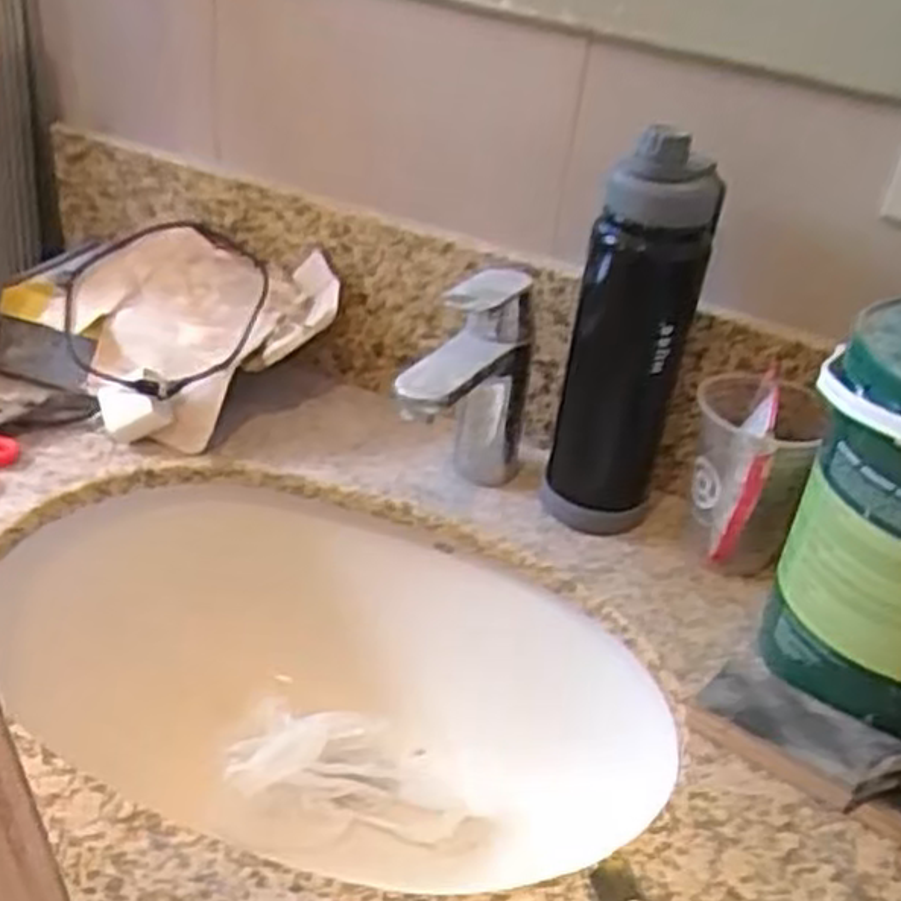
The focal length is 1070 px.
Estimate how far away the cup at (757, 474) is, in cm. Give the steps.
Edges: (764, 373), (750, 575)
True size ≈ 14.2 cm
Apparent size = √((764 - 750)² + (575 - 373)²) = 202 px
Distance = focal length · true size / apparent size = 1070 · 14.2 / 202 = 75.2 cm
